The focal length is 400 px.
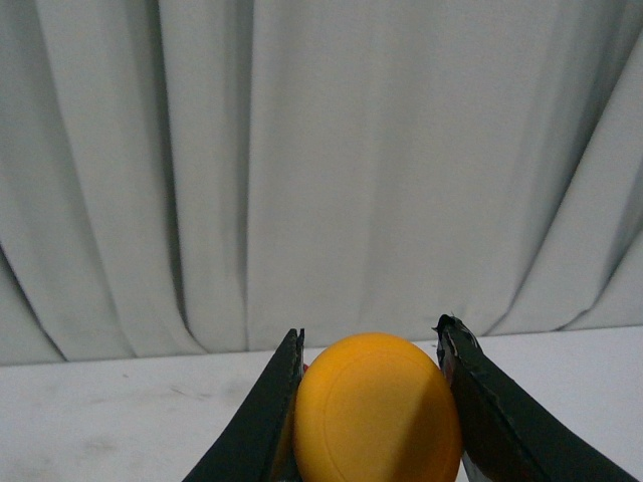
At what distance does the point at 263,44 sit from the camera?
312mm

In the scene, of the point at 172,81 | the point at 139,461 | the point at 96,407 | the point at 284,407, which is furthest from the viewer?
the point at 96,407

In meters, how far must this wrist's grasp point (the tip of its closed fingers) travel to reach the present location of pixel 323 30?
0.291

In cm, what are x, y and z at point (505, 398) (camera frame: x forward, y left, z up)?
(7.1, -3.3, -2.7)

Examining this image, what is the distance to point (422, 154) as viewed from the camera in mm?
385

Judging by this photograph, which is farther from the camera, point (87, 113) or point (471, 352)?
point (87, 113)

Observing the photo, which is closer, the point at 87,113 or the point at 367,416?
the point at 367,416

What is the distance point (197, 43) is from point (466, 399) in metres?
0.317

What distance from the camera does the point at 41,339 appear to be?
18.61 inches

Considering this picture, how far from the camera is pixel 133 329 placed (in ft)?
1.542

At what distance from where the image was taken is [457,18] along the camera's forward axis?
1.055 feet

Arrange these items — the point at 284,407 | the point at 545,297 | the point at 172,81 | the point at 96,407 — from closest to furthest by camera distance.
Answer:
the point at 284,407 < the point at 172,81 < the point at 96,407 < the point at 545,297

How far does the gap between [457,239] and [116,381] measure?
0.437 meters

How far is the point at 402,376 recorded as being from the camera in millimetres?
83

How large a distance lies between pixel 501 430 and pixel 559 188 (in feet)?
1.431

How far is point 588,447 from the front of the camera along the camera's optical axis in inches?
2.44

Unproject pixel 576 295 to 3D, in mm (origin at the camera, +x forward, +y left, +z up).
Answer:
(514, -329, -65)

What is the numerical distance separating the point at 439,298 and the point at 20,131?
46.3 centimetres

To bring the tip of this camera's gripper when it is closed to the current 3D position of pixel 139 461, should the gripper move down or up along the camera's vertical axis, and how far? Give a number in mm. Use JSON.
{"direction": "down", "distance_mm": 192}

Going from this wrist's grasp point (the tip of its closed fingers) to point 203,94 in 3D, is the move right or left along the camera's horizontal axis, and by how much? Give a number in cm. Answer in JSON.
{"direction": "left", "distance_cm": 10.5}

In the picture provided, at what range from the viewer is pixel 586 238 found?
1.500ft

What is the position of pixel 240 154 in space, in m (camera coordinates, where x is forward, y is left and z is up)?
(0.367, 0.075, 0.084)

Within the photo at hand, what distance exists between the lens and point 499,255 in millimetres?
469

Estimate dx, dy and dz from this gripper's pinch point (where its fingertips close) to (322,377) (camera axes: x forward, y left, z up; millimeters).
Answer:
(-18, 8, -5)

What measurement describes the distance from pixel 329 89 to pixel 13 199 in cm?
30.6

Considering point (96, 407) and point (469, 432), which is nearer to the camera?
point (469, 432)

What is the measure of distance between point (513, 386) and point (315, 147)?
0.321m
